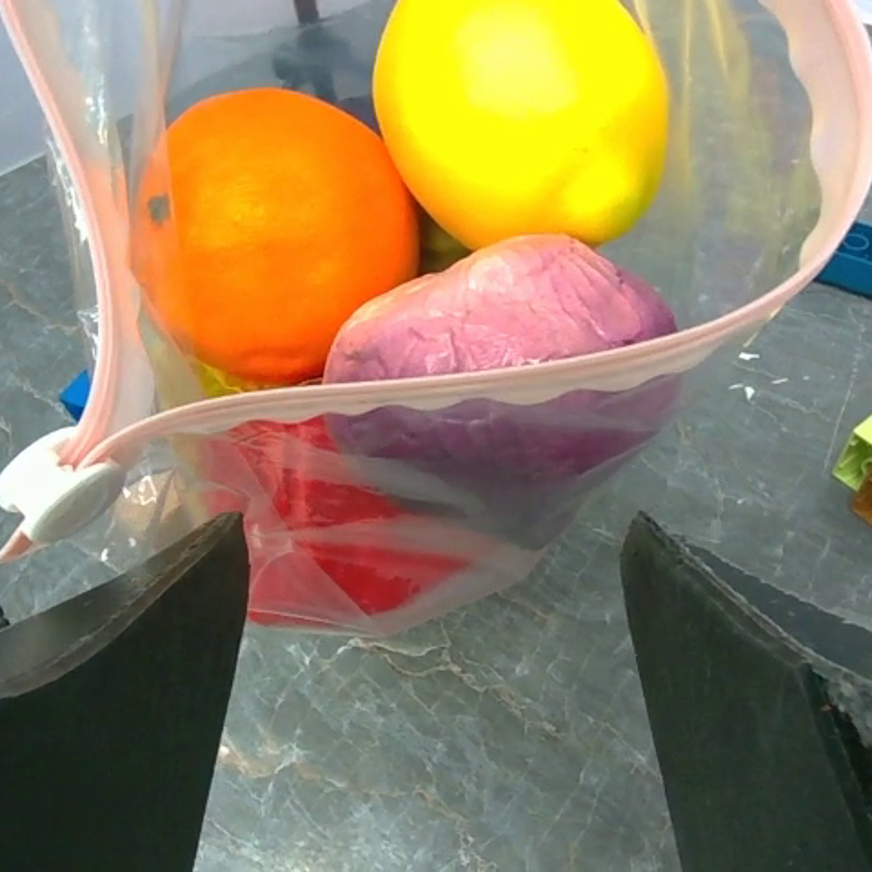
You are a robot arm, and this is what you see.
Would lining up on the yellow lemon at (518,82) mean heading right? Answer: Yes.
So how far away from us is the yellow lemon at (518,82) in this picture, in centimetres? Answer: 16.2 centimetres.
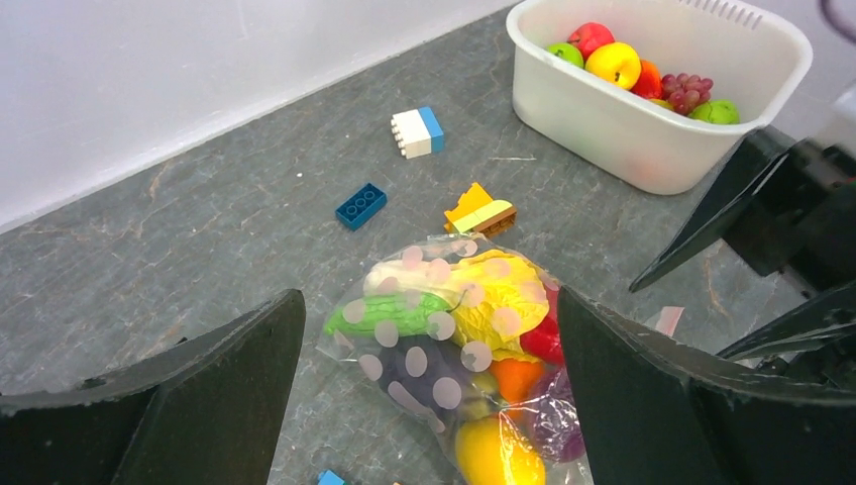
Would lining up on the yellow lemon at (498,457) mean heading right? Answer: Yes.
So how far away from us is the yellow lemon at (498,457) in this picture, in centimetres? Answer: 35.9 centimetres.
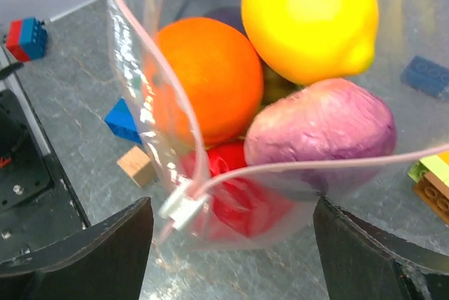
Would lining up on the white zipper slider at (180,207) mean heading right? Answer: No.
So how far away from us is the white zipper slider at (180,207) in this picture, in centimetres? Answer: 9.8 centimetres.
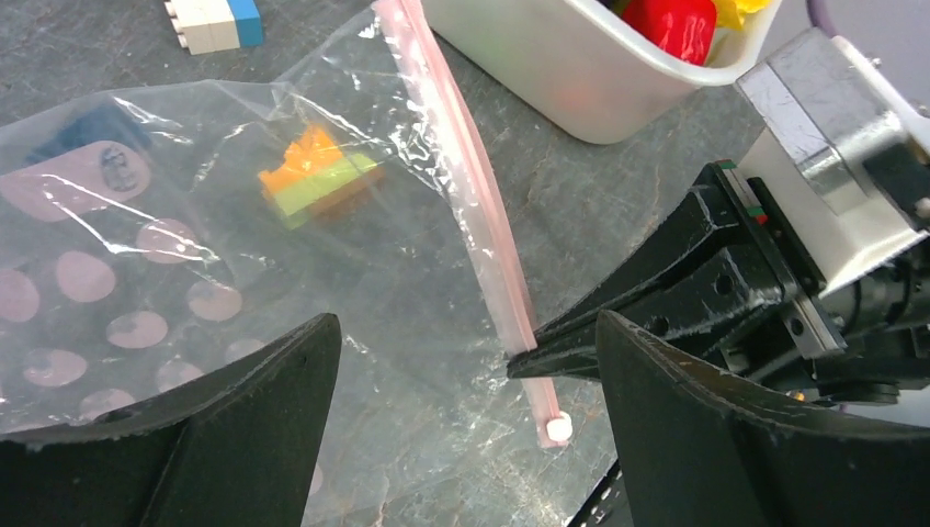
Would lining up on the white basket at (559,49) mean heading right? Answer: Yes.
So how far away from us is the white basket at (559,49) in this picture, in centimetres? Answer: 37.2 centimetres.
